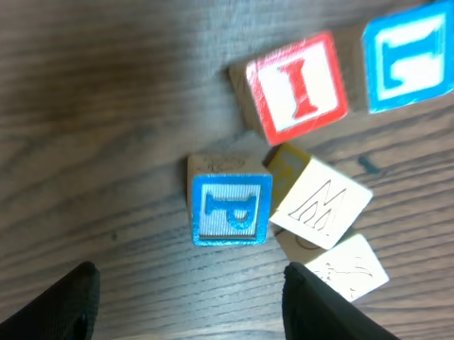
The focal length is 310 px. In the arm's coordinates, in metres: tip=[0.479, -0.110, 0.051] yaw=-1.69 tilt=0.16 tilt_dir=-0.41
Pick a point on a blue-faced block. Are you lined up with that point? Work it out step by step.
Blue-faced block: at (409, 46)
Spot straight below the gripper: (179, 205)
Offset right in the picture ~ 0.074 m
Offset up in the picture ~ 0.070 m
Picture right, in the arm's axes = (cos(yaw), sin(yaw)) = (cos(-1.69), sin(-1.69)) = (-0.119, -0.993)
Picture up, in the arm's axes = (-sin(yaw), cos(yaw)) = (0.993, -0.119)
Move = offset right * picture right + offset up * picture up = 0.074 * (-0.119, -0.993) + 0.070 * (0.993, -0.119) = (0.061, -0.082) m
Target = tip + move = (0.479, -0.110) + (0.061, -0.082) = (0.540, -0.192) m
Distance to move = sqrt(0.061**2 + (-0.082)**2) = 0.102 m
Lined up (within 0.02 m)? 0.102 >= 0.02, so no
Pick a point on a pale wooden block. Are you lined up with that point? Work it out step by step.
Pale wooden block: at (348, 267)
Spot straight below the gripper: (179, 205)
Offset right in the picture ~ 0.070 m
Offset up in the picture ~ -0.017 m
Picture right, in the arm's axes = (cos(yaw), sin(yaw)) = (cos(-1.69), sin(-1.69)) = (-0.119, -0.993)
Picture up, in the arm's axes = (-sin(yaw), cos(yaw)) = (0.993, -0.119)
Move = offset right * picture right + offset up * picture up = 0.070 * (-0.119, -0.993) + (-0.017) * (0.993, -0.119) = (-0.025, -0.067) m
Target = tip + move = (0.479, -0.110) + (-0.025, -0.067) = (0.454, -0.177) m
Distance to move = sqrt((-0.025)**2 + (-0.067)**2) = 0.072 m
Lined up (within 0.02 m)? 0.072 >= 0.02, so no
